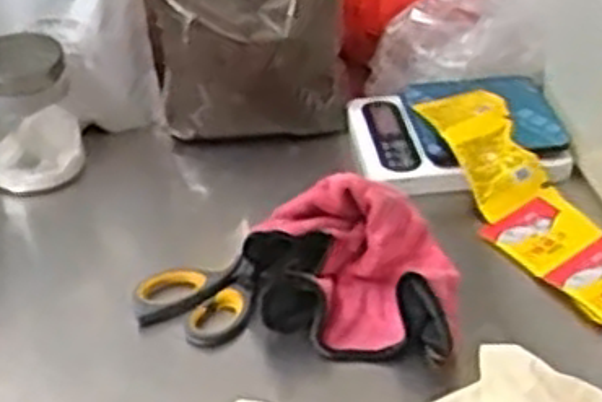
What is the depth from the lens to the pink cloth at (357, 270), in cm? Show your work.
Edge pixels: (244, 255), (448, 257)
Actual size across the line of sight ≈ 14.1 cm
Size in pixels = √((448 - 244)² + (257 - 255)²) = 204 px
Focal length ≈ 1060 px
Depth = focal length · actual size / size in pixels = 1060 · 14.1 / 204 = 73.3 cm
